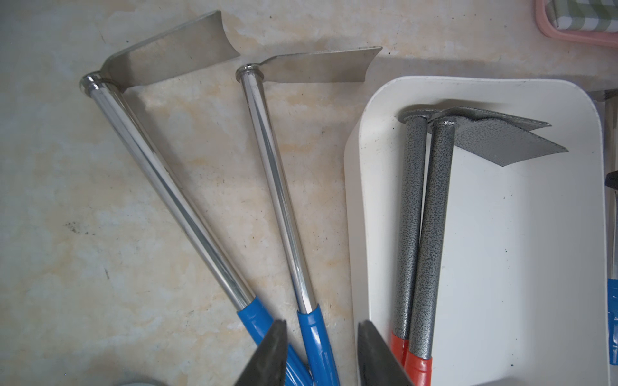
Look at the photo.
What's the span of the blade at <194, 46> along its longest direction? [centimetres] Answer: Probably 11.1 cm.
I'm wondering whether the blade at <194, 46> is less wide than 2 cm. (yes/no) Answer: no
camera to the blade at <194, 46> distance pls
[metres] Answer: It's about 0.197 m away.
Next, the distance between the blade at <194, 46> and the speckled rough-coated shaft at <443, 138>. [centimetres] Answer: Looks like 25.6 cm.
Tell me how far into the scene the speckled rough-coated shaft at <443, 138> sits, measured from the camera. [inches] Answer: 8.9 in or so.
